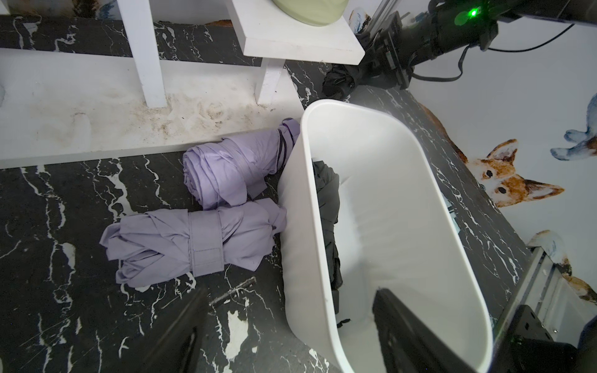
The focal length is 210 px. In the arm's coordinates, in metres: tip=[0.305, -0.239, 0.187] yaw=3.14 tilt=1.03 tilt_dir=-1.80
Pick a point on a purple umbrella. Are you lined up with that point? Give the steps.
Purple umbrella: pixel (164, 244)
Where the gripper would land, going straight down: (238, 305)
Error right in the image ≈ -0.079 m
Error up in the image ≈ 0.045 m
Image right, in the arm's axes = (cos(yaw), sin(yaw)) = (cos(3.14), sin(3.14)) = (-1.000, 0.002)
Image up, in the arm's axes = (-sin(yaw), cos(yaw)) = (-0.002, -1.000)
Move = error right · image right + error up · image up = -0.079 · (-1.000, 0.002) + 0.045 · (-0.002, -1.000) = (0.079, -0.045) m
Target = tip + move = (0.305, -0.239) + (0.079, -0.045) = (0.384, -0.284) m
Distance to move = √(0.079² + (-0.045)²) = 0.091 m
Lined up (within 0.02 m)? 0.091 ≥ 0.02, so no
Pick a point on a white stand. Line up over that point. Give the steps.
White stand: pixel (146, 57)
Where the gripper would land, going straight down: (238, 305)
Error right in the image ≈ -0.138 m
Error up in the image ≈ 0.220 m
Image right, in the arm's axes = (cos(yaw), sin(yaw)) = (cos(3.14), sin(3.14)) = (-1.000, 0.002)
Image up, in the arm's axes = (-sin(yaw), cos(yaw)) = (-0.002, -1.000)
Move = error right · image right + error up · image up = -0.138 · (-1.000, 0.002) + 0.220 · (-0.002, -1.000) = (0.138, -0.220) m
Target = tip + move = (0.305, -0.239) + (0.138, -0.220) = (0.443, -0.459) m
Distance to move = √(0.138² + (-0.220)²) = 0.260 m
Already lined up (within 0.02 m)? 0.260 ≥ 0.02, so no
